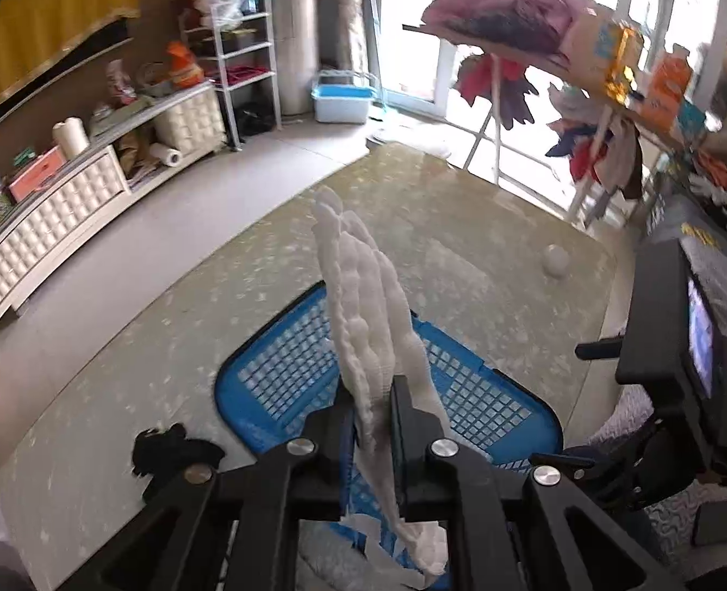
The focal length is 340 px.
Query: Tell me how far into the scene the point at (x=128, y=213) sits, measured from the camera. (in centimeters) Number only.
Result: 128.8
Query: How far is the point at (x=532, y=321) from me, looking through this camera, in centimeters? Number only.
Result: 44.1
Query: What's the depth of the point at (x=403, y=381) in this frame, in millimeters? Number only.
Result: 110
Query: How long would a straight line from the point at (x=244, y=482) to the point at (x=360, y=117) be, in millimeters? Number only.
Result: 1927
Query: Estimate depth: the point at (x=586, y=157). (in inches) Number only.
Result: 26.9
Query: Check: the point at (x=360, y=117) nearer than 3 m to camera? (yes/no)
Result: yes
